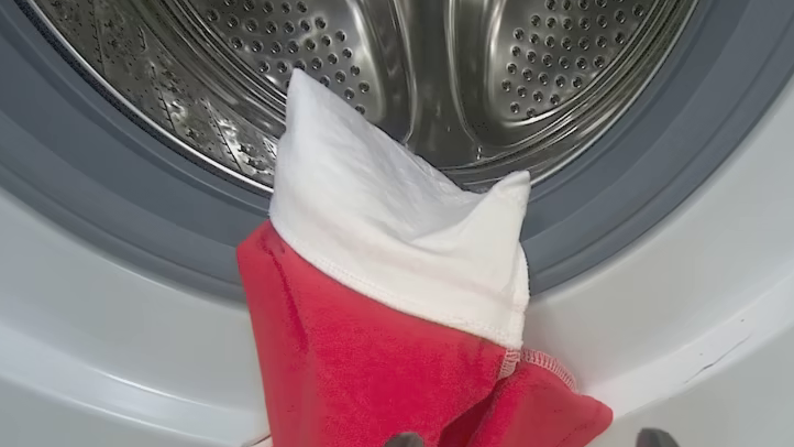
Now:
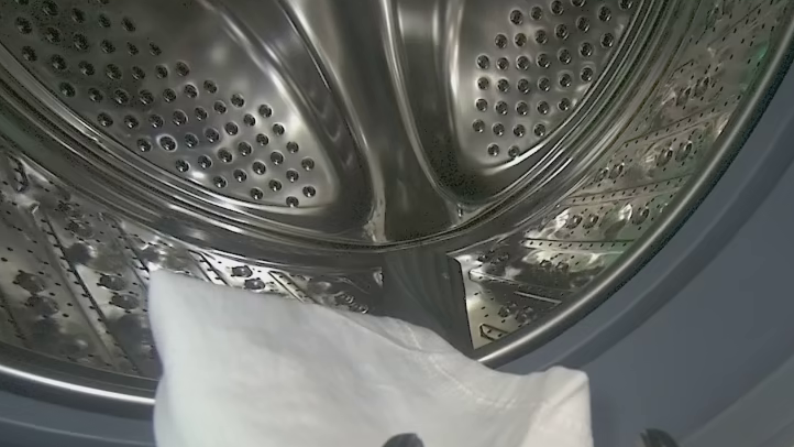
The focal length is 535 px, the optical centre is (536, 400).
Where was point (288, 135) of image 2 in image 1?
[354, 60]
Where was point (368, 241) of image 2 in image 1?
hidden
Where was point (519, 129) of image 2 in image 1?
[538, 95]
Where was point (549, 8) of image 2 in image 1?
[577, 3]
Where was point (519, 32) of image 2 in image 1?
[551, 17]
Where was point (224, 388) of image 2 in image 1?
[322, 138]
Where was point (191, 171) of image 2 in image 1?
[269, 71]
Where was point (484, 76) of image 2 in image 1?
[517, 46]
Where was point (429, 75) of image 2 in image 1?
[474, 38]
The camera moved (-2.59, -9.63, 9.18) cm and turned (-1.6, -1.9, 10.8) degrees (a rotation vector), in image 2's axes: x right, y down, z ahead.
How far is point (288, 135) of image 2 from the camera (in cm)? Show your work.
In image 1: (354, 60)
Lens distortion: too large to triangulate
Depth by eye ≈ 39.8 cm
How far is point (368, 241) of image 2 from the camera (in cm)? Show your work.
In image 1: hidden, so can't triangulate
Depth by eye ≈ 46.5 cm
